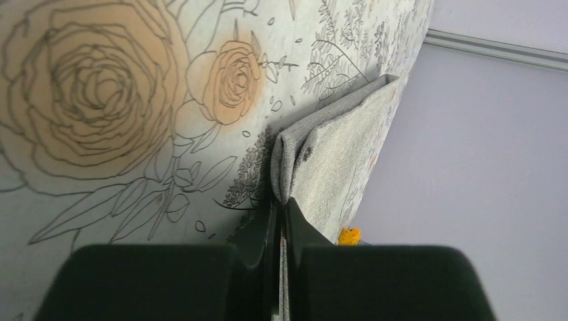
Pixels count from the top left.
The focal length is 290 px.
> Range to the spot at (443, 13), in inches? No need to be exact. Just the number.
25
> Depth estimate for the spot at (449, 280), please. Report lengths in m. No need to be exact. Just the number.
0.03
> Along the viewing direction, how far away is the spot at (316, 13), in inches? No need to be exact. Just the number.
5
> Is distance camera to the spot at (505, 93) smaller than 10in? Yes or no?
No
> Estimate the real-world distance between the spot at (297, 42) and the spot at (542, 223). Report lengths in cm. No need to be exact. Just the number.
81
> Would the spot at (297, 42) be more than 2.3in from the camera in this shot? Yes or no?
Yes
